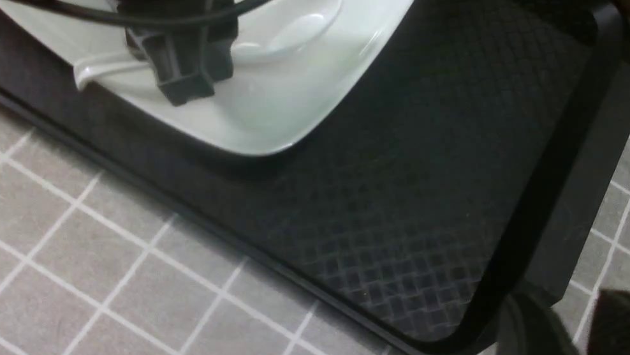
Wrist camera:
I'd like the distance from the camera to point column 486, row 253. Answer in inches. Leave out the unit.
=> 13.6
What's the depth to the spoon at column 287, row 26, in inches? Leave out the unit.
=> 14.2
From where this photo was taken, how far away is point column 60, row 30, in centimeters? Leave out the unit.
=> 36.2
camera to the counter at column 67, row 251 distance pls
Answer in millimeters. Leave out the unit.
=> 326
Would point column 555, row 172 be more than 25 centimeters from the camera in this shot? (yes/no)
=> yes
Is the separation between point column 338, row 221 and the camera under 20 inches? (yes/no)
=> yes
